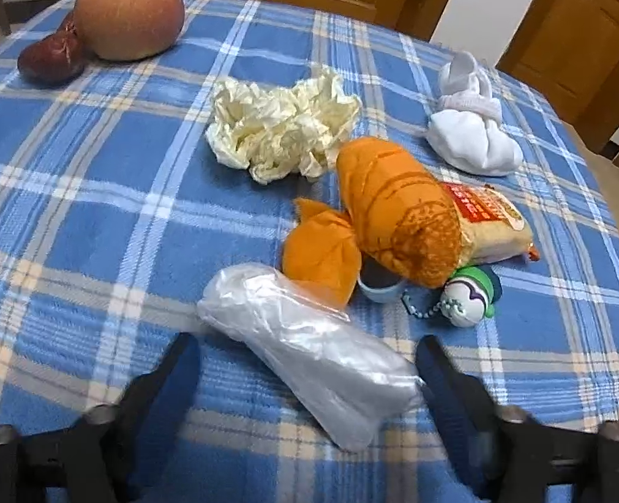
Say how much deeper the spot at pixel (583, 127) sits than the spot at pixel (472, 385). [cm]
166.7 cm
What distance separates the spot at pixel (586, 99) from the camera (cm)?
166.3 cm
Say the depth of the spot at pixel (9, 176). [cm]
13.9 cm
